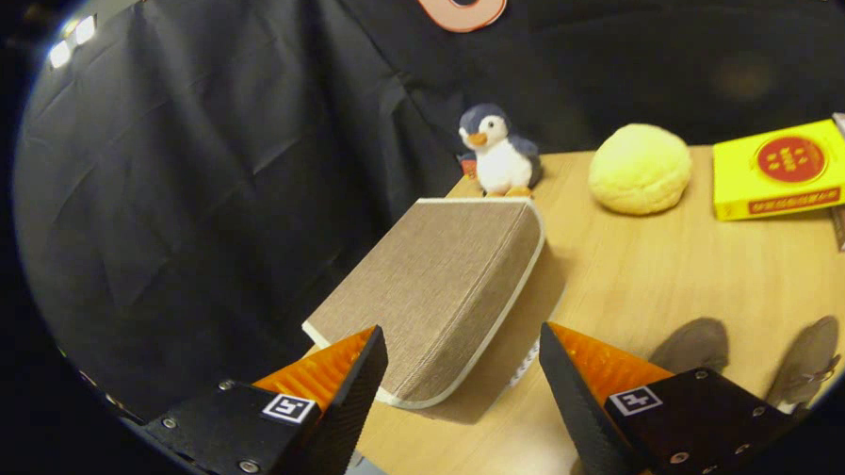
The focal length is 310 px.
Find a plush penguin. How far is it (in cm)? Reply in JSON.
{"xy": [509, 155], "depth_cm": 62.9}
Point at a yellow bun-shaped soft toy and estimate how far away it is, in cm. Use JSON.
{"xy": [638, 179], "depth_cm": 42.7}
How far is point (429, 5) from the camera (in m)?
0.699
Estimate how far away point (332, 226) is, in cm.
96.5
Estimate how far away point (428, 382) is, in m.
0.223
